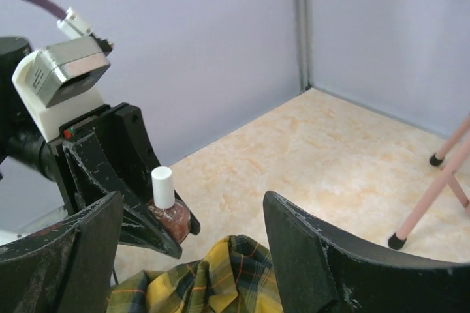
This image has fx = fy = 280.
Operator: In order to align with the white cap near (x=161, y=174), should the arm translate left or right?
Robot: left
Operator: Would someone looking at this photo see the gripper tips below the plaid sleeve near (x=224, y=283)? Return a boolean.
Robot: False
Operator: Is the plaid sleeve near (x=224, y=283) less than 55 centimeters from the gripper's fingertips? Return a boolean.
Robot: True
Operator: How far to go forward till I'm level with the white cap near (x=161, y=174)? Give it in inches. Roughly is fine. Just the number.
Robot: 2
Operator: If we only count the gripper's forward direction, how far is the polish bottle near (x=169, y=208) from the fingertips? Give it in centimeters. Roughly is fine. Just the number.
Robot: 3
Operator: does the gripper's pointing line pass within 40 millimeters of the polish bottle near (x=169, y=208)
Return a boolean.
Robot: False
